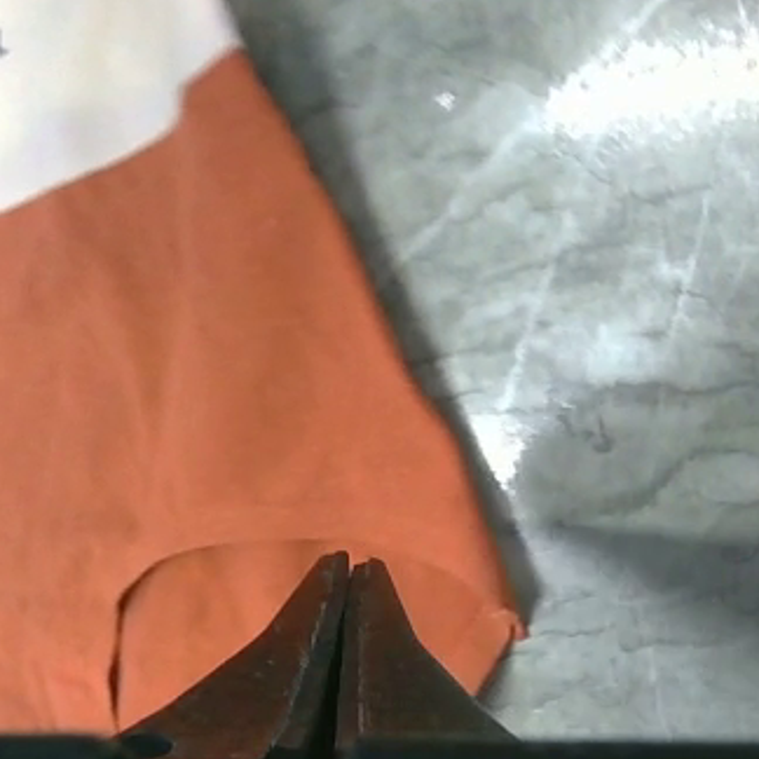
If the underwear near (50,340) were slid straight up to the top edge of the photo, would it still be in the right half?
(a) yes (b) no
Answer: (b)
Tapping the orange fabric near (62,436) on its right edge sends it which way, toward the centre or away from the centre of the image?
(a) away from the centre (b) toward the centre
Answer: (a)
